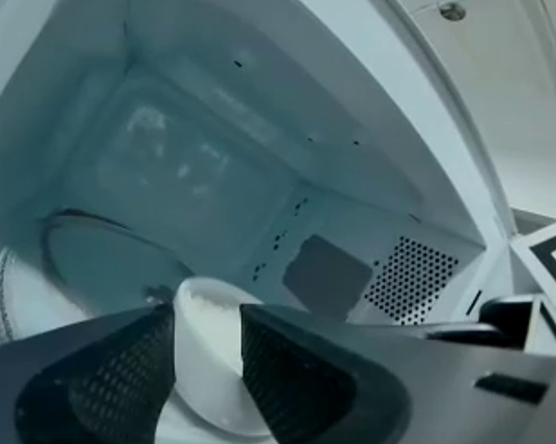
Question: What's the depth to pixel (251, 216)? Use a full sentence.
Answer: Pixel (251, 216) is at a depth of 37.6 cm.

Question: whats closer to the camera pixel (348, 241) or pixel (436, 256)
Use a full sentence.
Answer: Between pixel (436, 256) and pixel (348, 241), the nearer to the camera turns out to be pixel (436, 256).

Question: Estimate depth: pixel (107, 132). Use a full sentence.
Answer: Measured from the camera, pixel (107, 132) is 25.5 cm away.

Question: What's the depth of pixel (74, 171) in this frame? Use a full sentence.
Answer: Along the camera's viewing axis, pixel (74, 171) is 24.3 cm out.

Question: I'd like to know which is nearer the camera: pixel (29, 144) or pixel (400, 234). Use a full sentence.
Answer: Pixel (29, 144) and pixel (400, 234) differ in depth, and the closer of them is pixel (29, 144).

